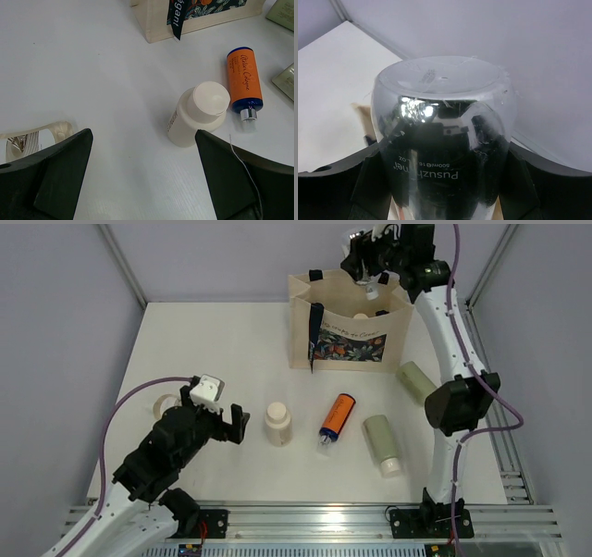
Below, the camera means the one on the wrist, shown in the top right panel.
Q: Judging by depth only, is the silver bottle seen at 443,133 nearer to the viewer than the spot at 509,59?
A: Yes.
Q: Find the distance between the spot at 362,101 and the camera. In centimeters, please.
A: About 56.3cm.
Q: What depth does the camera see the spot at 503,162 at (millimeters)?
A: About 82mm.
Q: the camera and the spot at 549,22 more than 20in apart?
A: No.
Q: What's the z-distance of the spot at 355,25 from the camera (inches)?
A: About 27.9in.
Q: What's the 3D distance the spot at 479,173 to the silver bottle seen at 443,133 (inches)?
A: About 1.1in.
